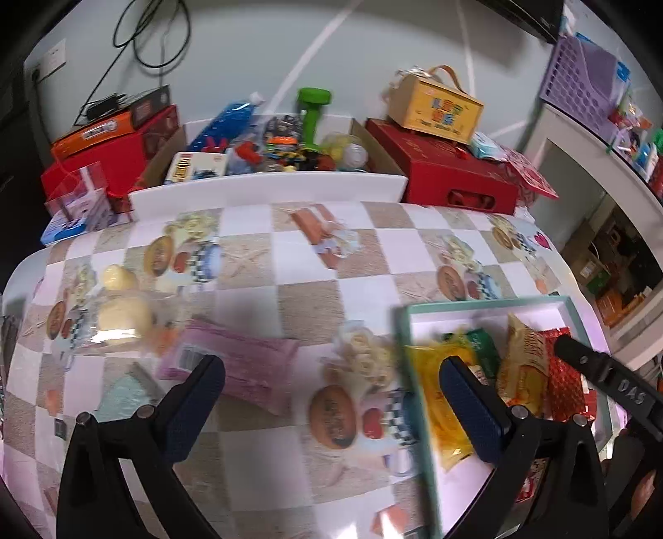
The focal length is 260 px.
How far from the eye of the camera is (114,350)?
0.558 feet

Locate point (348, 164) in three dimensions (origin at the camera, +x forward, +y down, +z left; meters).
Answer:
(0.393, -0.202, -0.031)

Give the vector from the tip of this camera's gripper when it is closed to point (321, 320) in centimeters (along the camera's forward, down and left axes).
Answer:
(10.1, -0.3, 0.8)

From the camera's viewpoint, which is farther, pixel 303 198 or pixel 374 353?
pixel 303 198

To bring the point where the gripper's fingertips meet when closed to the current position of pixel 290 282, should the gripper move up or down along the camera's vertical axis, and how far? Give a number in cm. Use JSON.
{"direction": "up", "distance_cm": 3.7}

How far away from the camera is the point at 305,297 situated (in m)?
0.242

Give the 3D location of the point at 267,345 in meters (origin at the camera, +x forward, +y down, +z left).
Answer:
(0.176, 0.044, 0.045)

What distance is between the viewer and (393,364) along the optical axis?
21.5cm

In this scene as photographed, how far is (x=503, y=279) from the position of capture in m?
0.296

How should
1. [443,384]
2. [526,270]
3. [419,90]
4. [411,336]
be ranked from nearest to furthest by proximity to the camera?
[443,384] < [411,336] < [526,270] < [419,90]

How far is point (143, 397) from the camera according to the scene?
0.137m

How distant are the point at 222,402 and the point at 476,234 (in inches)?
15.39

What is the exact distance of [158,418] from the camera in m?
0.060

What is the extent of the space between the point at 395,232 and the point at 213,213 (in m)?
0.228

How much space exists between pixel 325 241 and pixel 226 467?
0.792 ft

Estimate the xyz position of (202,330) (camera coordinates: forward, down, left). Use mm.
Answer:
(173, 34, 96)

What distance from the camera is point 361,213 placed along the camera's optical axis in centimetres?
31.7

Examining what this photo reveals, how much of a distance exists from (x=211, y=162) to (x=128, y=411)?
0.391m

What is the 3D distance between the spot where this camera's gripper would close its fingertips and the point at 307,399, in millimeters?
80

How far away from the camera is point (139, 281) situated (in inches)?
8.57

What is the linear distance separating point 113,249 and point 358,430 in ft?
1.087

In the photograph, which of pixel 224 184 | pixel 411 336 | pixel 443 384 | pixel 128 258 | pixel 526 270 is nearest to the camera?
pixel 443 384

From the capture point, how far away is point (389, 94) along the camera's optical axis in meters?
0.475

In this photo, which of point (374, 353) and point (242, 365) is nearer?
point (242, 365)

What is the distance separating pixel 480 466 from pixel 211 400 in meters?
0.224

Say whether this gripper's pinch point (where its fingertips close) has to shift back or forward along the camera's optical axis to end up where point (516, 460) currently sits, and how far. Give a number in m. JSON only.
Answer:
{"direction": "back", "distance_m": 0.089}

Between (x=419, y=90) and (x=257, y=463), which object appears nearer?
(x=257, y=463)
